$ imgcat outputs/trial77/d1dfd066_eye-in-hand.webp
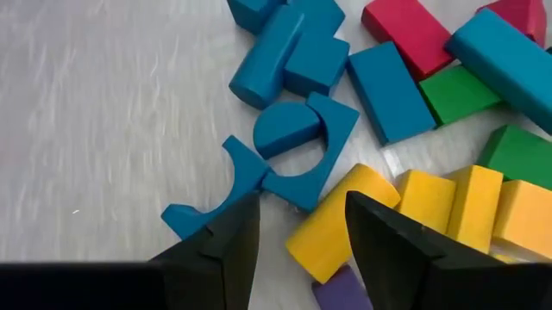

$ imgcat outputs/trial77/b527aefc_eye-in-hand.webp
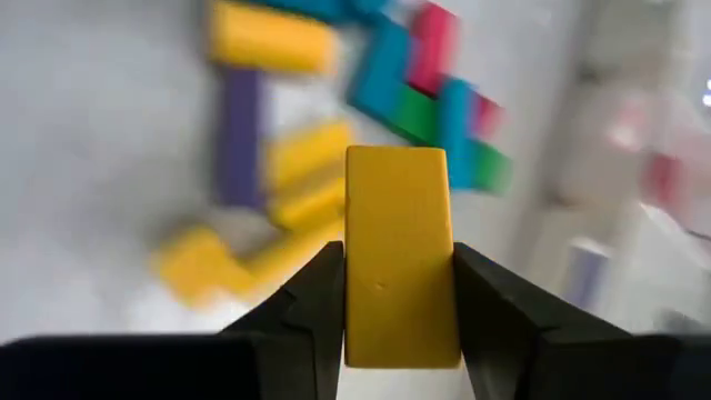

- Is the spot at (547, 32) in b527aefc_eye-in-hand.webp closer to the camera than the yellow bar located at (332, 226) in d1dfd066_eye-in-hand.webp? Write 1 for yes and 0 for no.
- 0
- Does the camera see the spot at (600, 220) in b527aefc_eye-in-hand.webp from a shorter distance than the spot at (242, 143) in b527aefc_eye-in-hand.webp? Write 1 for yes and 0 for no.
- 0
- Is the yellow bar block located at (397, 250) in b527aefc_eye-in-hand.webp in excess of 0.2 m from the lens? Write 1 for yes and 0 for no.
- 0
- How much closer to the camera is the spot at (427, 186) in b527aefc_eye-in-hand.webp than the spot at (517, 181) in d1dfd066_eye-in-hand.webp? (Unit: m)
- 0.032 m
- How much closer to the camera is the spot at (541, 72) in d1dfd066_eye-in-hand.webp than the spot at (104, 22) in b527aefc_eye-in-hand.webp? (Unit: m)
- 0.029 m
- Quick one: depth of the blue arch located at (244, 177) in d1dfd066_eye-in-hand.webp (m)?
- 0.149 m
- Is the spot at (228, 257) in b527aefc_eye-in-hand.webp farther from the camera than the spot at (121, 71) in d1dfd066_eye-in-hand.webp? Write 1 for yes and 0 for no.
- 0
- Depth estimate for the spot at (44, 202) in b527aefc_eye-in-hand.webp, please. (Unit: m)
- 0.161 m
